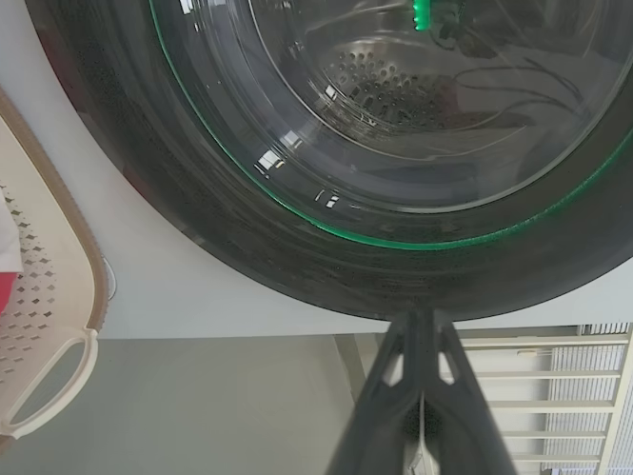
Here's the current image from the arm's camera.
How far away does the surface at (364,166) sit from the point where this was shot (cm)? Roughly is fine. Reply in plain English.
The range from the camera to the surface at (364,166) is 40 cm.
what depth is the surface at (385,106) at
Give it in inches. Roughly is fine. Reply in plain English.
The surface at (385,106) appears at a camera distance of 15 in.
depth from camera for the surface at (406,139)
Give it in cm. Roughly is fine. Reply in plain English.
Relative to the camera, the surface at (406,139) sits at a depth of 39 cm.
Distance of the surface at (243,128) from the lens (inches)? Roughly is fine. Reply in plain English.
From the viewpoint of this photo, the surface at (243,128) is 15 in away.
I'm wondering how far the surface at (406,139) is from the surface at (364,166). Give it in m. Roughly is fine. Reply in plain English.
As the crow flies, the surface at (364,166) to the surface at (406,139) is 0.04 m.
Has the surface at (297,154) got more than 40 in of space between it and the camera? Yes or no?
No.
